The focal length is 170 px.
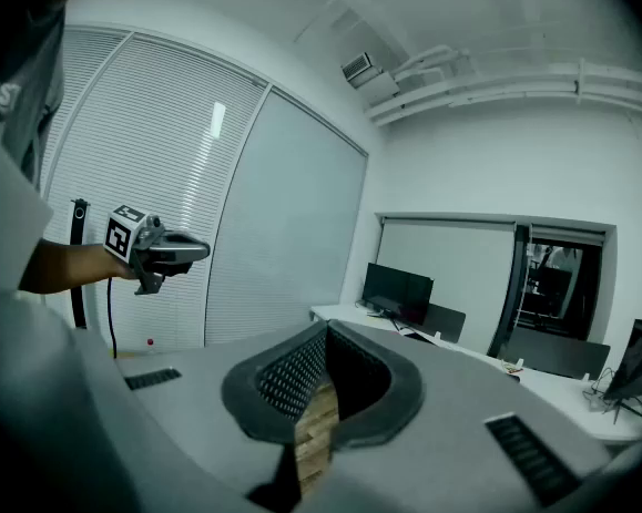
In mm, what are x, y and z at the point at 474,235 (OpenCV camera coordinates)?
(1269, -153, 1079)

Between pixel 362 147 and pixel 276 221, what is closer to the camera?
pixel 276 221

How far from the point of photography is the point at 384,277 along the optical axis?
138.9cm

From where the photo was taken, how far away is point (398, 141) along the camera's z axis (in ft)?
5.26

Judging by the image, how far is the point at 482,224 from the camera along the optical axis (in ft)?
3.36

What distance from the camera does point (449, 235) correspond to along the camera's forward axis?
124.7cm

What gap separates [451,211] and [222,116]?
1818 mm

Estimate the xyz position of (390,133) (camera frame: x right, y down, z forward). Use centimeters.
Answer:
(87.3, -155.2, 169.8)

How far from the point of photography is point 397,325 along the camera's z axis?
1.29 m

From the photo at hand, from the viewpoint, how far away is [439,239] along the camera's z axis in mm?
1316

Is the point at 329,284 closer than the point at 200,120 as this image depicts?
No

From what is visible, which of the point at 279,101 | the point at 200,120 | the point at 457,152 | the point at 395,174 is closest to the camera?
the point at 200,120

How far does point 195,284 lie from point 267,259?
0.48 meters

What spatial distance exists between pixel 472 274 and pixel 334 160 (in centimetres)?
152.2

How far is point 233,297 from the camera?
1.04 m

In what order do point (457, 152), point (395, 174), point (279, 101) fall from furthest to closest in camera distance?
point (395, 174) > point (457, 152) > point (279, 101)

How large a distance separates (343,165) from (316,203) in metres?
0.48

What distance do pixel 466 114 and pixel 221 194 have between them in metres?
2.28

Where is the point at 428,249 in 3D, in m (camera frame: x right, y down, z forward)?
(0.999, -0.049, 1.390)

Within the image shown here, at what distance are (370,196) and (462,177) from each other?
0.91 meters

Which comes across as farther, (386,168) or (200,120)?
(386,168)

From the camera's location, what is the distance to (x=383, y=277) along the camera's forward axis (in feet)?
4.59

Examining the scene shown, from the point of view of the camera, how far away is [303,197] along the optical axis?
1222 millimetres
